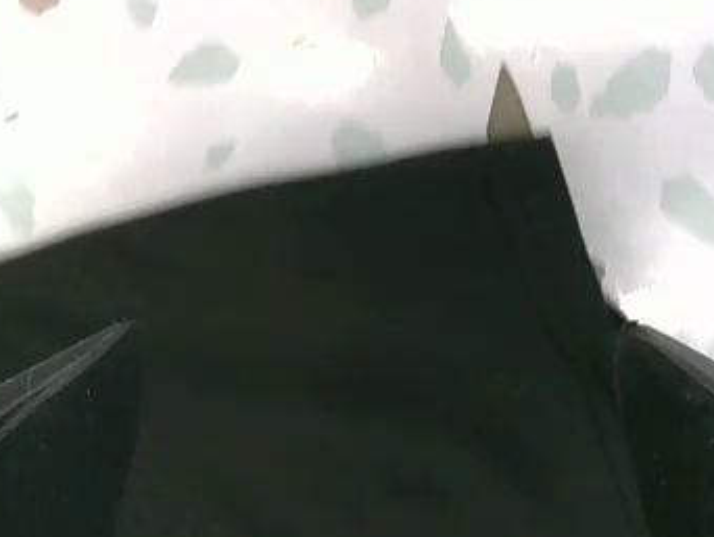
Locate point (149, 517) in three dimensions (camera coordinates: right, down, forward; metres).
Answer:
(-0.058, 0.070, 0.233)

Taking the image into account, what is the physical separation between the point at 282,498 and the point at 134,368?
0.315 ft

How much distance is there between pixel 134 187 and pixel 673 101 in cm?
13.5

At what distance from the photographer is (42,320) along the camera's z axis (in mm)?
219

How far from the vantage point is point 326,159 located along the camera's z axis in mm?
204

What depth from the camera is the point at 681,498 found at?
0.118 meters

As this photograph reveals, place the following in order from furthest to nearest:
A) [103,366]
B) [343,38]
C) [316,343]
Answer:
[316,343]
[343,38]
[103,366]

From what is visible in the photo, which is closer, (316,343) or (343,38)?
(343,38)

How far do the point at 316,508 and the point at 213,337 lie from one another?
5.7cm

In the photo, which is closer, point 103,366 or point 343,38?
point 103,366

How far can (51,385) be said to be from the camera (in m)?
0.113

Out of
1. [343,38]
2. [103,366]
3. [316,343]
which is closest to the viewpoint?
[103,366]

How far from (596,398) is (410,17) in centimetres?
11.0

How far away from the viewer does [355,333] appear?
21.6cm

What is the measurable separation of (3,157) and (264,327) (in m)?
0.078

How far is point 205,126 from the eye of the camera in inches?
8.02

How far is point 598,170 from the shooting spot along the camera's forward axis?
0.663 feet

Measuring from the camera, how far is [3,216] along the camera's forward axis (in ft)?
0.696

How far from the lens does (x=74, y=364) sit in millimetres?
123

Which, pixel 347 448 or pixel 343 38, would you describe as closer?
pixel 343 38

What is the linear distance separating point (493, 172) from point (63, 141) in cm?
10.8

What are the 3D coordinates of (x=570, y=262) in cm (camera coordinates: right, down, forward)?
(5.5, -0.2, 20.9)

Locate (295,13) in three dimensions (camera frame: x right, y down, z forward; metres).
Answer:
(-0.015, -0.061, 0.196)
